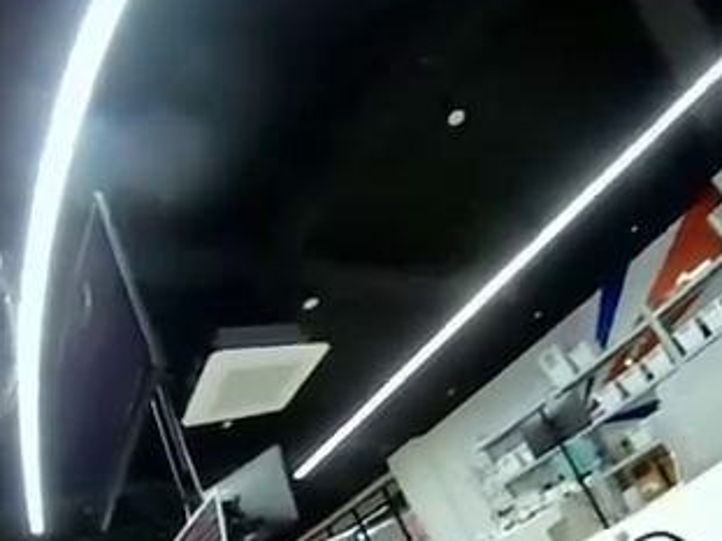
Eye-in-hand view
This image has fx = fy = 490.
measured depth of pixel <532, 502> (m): 4.5
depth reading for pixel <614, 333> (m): 4.9
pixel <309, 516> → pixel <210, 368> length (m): 2.9
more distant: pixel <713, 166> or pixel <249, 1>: pixel <713, 166>
